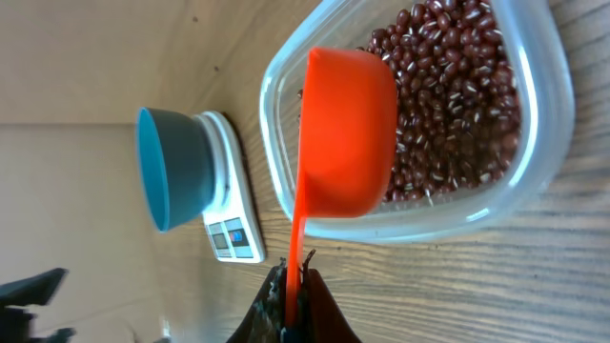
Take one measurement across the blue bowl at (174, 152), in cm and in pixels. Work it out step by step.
True size ≈ 13.8 cm
Edge pixels: (165, 111), (187, 220)
Size in pixels = √((187 - 165)² + (220 - 111)²) = 111 px
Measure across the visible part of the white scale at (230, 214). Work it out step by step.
True size ≈ 21.3 cm
Edge pixels: (205, 111), (240, 262)
Size in pixels = √((240 - 205)² + (262 - 111)²) = 155 px
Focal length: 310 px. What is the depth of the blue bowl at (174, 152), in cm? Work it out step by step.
Distance = focal length × true size / size in pixels = 310 × 13.8 / 111 = 38.5 cm
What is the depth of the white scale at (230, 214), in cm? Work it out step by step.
Distance = focal length × true size / size in pixels = 310 × 21.3 / 155 = 42.6 cm
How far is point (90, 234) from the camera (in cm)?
99.8
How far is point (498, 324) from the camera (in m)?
0.174
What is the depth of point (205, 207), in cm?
41.2
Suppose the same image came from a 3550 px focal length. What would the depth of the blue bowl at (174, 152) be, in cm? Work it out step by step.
Distance = focal length × true size / size in pixels = 3550 × 13.8 / 111 = 441.4 cm
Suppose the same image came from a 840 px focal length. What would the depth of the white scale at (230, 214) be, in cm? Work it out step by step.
Distance = focal length × true size / size in pixels = 840 × 21.3 / 155 = 115.4 cm
